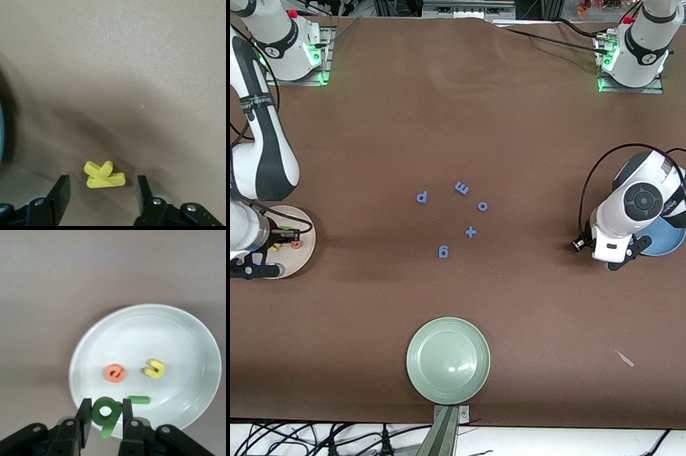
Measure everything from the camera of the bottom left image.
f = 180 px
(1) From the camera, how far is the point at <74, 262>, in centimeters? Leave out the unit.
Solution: 21.5
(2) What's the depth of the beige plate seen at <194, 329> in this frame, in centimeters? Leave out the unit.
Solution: 22.1
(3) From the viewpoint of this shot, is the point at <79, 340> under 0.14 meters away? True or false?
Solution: False.
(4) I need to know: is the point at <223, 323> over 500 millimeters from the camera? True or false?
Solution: False.
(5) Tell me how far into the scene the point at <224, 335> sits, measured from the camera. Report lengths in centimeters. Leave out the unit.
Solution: 24.3
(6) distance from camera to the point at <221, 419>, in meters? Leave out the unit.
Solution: 0.285
